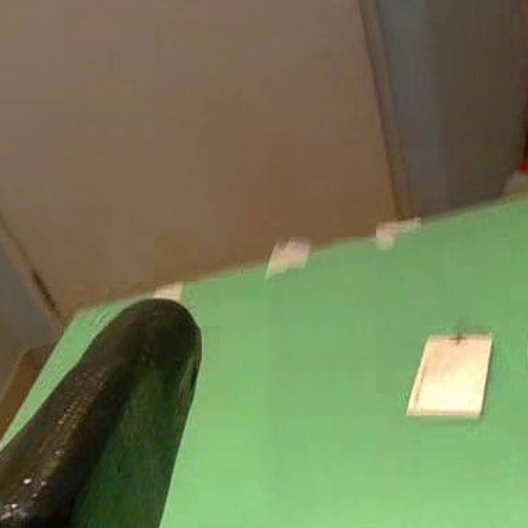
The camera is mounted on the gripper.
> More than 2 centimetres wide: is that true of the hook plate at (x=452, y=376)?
yes
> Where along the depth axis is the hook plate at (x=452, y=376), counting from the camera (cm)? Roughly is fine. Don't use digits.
thirty-eight centimetres
